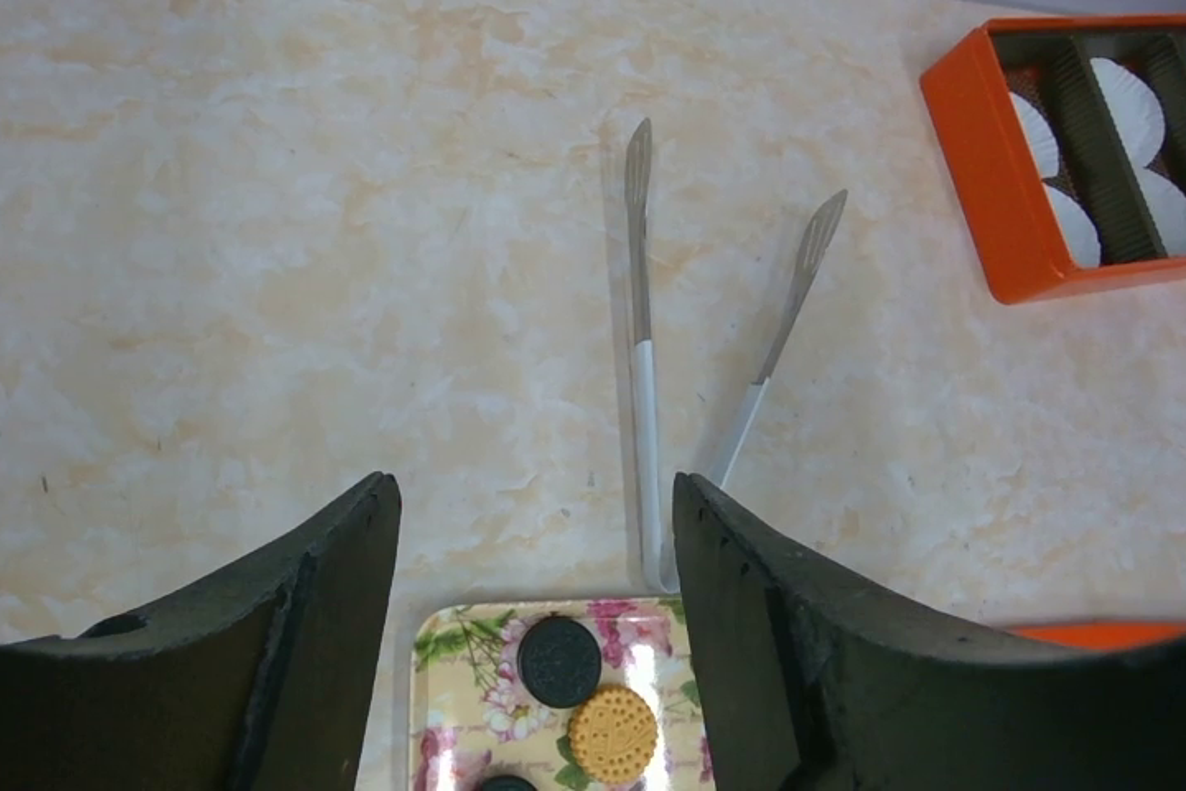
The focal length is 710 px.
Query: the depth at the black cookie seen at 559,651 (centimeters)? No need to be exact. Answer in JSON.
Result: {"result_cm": 38}
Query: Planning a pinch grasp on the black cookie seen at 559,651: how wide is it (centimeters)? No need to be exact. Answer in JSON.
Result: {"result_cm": 4}
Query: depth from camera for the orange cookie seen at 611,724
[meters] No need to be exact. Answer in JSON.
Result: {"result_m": 0.38}
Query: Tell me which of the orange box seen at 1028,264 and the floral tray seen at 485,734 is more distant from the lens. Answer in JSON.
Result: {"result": "orange box"}
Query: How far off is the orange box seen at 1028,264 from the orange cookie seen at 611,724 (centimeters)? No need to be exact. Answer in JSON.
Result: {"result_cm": 42}
